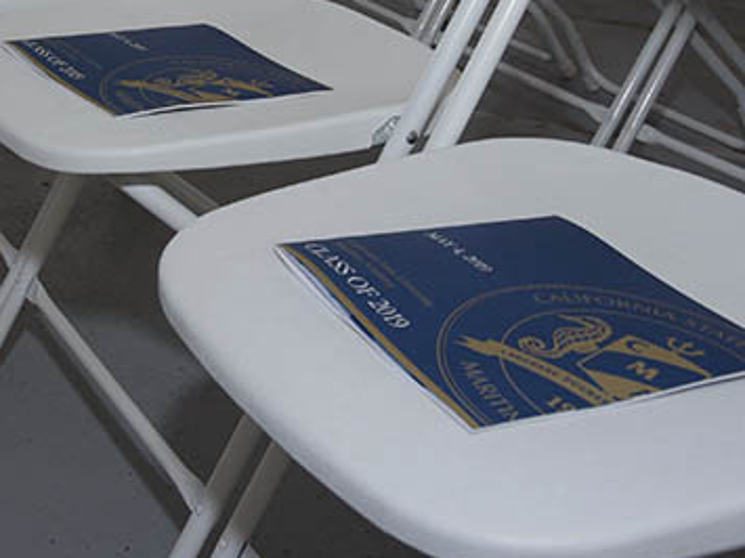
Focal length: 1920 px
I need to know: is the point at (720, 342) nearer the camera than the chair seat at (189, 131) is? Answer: Yep
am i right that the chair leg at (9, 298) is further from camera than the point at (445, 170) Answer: Yep
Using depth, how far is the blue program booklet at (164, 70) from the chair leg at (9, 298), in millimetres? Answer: ~332 mm
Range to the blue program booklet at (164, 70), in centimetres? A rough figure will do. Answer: ~157 cm
